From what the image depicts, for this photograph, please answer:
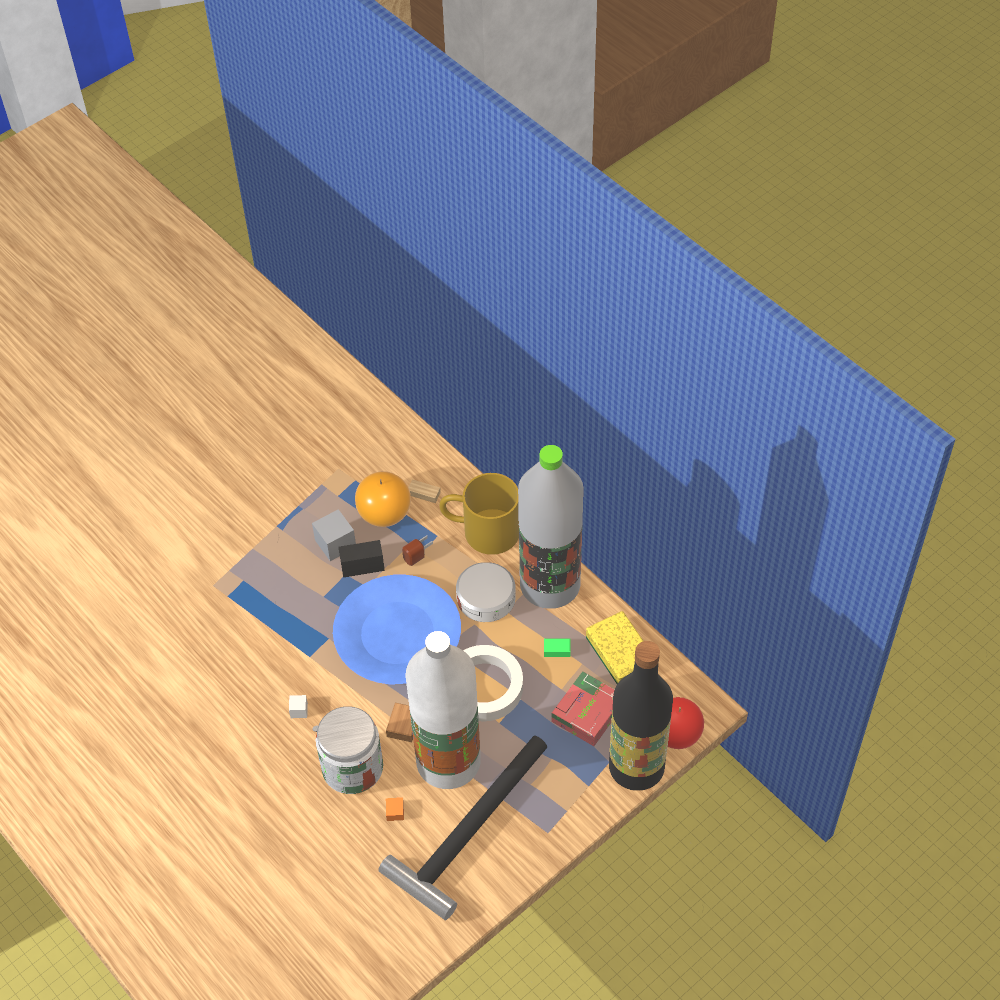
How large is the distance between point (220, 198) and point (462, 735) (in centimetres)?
230.0

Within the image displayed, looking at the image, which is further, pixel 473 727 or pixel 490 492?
pixel 490 492

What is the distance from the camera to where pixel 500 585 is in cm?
255.6

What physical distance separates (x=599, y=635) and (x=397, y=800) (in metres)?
0.371

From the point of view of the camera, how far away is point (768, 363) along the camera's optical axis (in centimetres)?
251.5

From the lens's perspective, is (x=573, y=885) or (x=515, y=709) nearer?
(x=515, y=709)

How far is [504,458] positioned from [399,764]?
1088 mm

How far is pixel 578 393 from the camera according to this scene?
3022 millimetres

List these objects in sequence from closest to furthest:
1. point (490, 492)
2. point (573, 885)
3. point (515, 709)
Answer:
point (515, 709), point (490, 492), point (573, 885)

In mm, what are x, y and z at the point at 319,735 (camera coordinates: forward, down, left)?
(2343, 308, 236)

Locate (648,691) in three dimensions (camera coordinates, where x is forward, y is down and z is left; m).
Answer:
(2.225, 0.238, -0.185)

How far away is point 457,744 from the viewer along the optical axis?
231.3cm

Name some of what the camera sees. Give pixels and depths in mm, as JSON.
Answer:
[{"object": "hammer", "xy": [460, 837], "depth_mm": 2341}, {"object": "block", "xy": [298, 706], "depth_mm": 2462}]

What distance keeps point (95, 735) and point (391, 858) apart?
0.462 metres

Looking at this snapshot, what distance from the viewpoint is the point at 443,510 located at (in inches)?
103.17

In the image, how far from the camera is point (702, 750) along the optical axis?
2438 millimetres

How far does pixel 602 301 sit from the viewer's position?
2781 mm

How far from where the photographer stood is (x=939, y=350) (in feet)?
12.964
